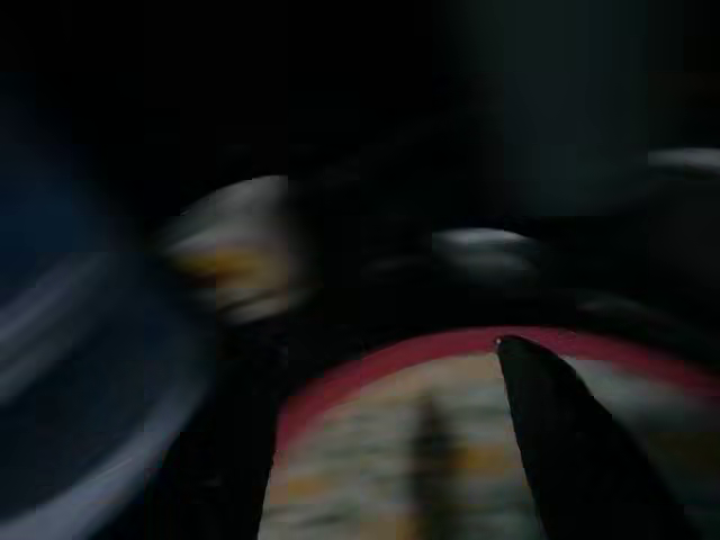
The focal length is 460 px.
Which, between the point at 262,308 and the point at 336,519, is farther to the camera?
the point at 262,308

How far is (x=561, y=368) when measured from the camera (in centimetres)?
8.7

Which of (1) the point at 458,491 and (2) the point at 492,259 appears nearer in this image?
(1) the point at 458,491

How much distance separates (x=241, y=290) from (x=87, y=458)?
0.135 metres

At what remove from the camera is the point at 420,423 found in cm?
18.6

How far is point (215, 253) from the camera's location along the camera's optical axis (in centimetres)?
31.6

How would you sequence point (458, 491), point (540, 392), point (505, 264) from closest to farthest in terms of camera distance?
point (540, 392) < point (458, 491) < point (505, 264)

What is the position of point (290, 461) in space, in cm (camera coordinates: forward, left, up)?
(19.0, 3.0, -8.0)

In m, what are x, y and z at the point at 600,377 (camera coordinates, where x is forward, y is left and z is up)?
(0.168, -0.088, -0.040)

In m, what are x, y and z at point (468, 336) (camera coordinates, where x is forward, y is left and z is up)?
(0.197, -0.046, -0.029)

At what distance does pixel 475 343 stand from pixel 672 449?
0.250 ft

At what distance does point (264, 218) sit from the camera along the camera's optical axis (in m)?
0.319

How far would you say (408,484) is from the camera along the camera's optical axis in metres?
0.170

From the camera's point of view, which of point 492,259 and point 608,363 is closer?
point 608,363

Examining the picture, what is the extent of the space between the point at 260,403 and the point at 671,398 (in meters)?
0.143

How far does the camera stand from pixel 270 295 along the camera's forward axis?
332 millimetres

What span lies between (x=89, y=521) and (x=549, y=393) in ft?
0.809

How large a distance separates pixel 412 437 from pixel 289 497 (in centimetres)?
5.4

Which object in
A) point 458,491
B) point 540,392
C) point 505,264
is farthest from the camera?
point 505,264

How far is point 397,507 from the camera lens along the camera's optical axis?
165 millimetres

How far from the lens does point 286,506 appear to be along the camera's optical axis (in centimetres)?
17.8

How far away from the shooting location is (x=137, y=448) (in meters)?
0.253
